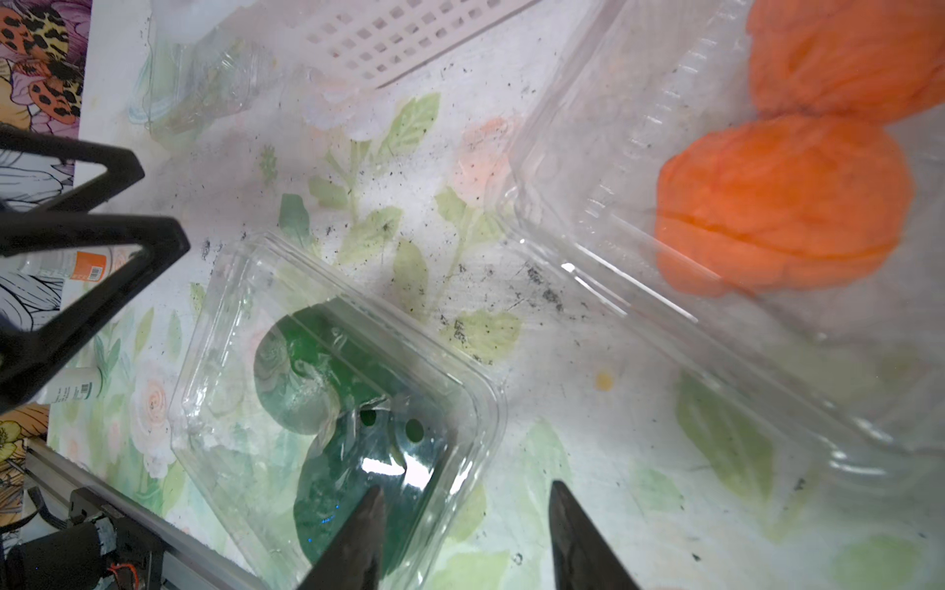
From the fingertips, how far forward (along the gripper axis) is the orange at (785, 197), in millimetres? 36 millimetres
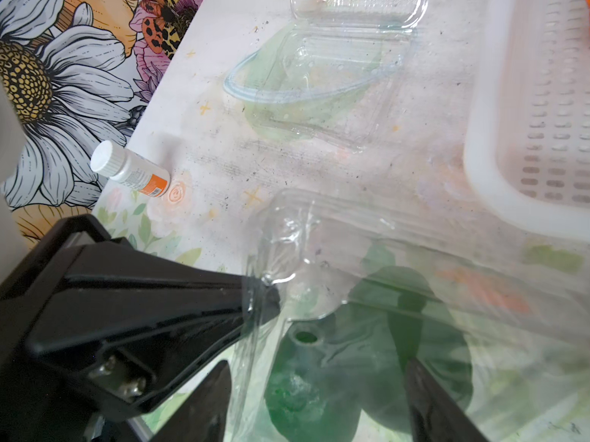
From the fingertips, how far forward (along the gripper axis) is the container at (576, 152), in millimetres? 138 millimetres
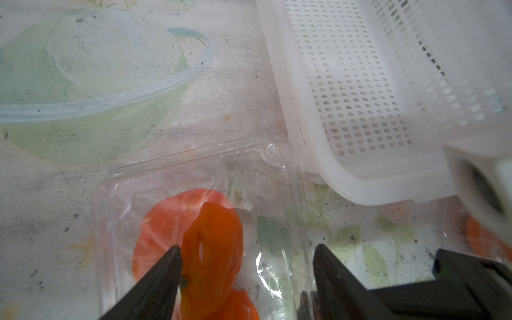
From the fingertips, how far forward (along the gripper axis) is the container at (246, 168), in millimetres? 112 millimetres
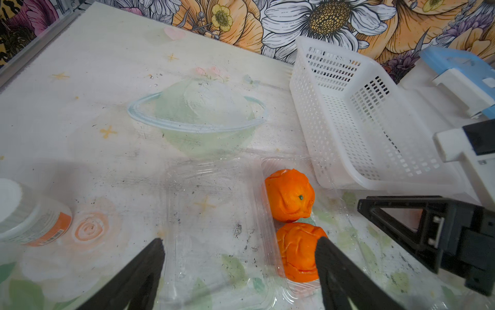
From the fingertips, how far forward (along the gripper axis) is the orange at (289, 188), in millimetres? 132 millimetres
